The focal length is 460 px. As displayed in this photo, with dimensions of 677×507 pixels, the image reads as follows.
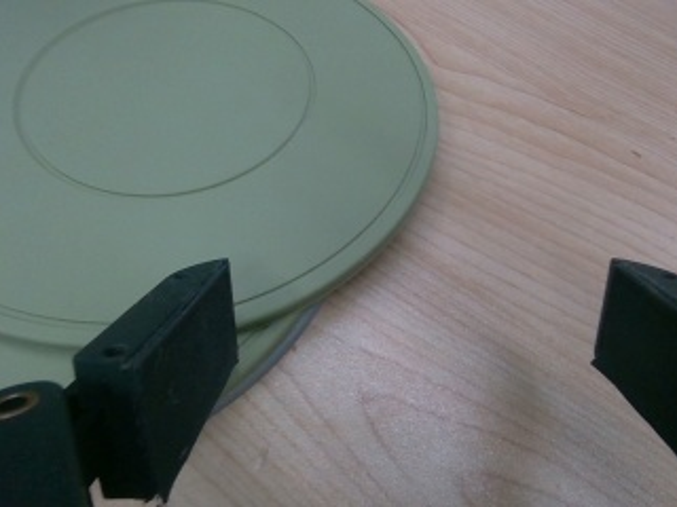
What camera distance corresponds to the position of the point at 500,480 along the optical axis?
0.104m

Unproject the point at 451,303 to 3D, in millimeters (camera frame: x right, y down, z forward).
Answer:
(32, 14, 125)

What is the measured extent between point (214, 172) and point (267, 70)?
42 mm

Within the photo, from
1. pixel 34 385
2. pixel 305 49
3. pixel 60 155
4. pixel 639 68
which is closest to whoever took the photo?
pixel 34 385

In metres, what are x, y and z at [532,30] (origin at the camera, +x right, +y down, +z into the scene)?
(0.081, -0.093, 0.185)

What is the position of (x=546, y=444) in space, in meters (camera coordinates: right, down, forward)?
(0.051, 0.047, 0.108)

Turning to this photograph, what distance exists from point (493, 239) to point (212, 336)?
8.9 centimetres

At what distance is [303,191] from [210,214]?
0.026 m

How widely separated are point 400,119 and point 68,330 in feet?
0.339

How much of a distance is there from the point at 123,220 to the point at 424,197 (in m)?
0.085

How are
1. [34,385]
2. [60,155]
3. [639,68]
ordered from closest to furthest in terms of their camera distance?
[34,385]
[60,155]
[639,68]

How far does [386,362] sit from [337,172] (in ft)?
0.181

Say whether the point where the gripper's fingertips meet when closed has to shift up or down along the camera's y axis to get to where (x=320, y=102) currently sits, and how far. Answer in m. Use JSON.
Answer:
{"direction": "up", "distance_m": 0.056}

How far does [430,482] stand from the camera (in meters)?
0.104

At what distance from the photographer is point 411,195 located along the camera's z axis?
0.130 meters

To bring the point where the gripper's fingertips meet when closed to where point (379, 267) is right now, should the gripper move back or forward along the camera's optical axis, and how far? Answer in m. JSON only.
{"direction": "forward", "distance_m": 0.019}

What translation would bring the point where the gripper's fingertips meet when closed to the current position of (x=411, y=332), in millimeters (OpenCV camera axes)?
(1, 13, 10)

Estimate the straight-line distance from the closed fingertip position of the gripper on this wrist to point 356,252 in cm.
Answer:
1.9

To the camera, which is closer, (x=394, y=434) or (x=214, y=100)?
(x=394, y=434)

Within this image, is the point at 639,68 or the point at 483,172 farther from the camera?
the point at 639,68

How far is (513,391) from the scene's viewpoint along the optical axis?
0.114 m

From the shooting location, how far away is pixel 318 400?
11.3cm

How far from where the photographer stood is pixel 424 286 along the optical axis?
12.8cm

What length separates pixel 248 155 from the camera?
0.442 ft

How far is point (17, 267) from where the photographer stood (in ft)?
0.379

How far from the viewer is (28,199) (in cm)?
12.4

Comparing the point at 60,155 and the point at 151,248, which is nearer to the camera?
the point at 151,248
